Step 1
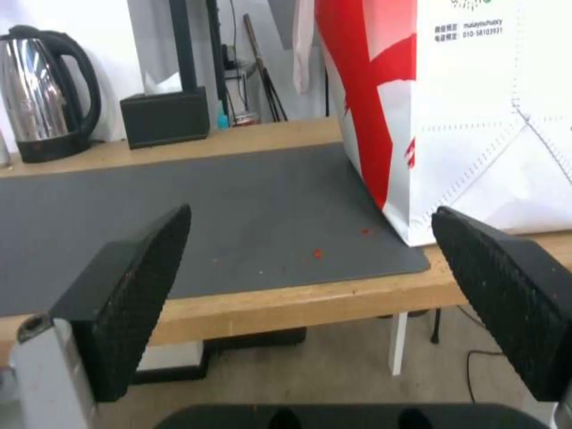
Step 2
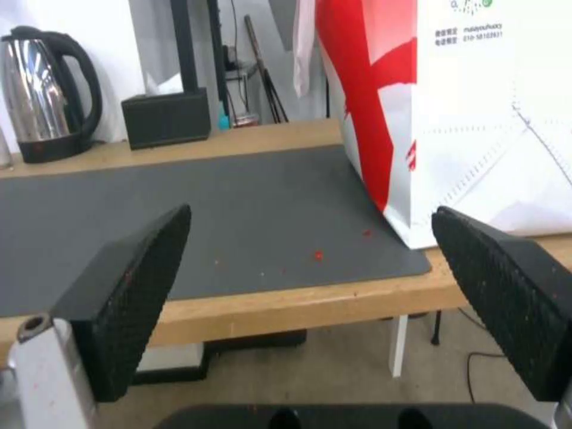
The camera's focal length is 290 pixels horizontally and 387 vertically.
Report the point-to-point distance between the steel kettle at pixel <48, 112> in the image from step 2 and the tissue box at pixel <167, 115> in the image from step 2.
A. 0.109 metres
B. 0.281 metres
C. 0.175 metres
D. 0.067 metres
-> B
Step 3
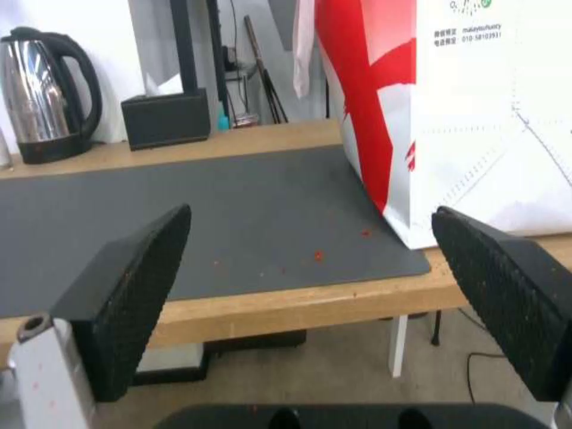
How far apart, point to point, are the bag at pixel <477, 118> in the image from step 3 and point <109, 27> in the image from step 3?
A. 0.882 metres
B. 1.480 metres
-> A
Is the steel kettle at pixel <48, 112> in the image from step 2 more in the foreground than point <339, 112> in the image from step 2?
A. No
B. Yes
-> A
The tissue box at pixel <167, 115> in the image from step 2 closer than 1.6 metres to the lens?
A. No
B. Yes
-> B
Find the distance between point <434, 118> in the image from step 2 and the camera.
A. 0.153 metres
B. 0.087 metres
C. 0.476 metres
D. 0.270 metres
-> D
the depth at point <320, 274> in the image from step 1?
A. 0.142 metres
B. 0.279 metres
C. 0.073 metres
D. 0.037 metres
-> B
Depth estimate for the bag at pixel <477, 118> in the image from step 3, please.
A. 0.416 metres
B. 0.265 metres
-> B
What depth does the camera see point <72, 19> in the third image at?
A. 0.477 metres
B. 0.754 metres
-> B
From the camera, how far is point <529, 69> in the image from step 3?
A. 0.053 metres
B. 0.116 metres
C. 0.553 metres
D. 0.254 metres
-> D
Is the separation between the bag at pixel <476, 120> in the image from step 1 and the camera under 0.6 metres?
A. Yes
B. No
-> A
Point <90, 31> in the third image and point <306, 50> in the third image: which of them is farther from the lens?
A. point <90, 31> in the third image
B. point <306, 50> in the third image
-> A
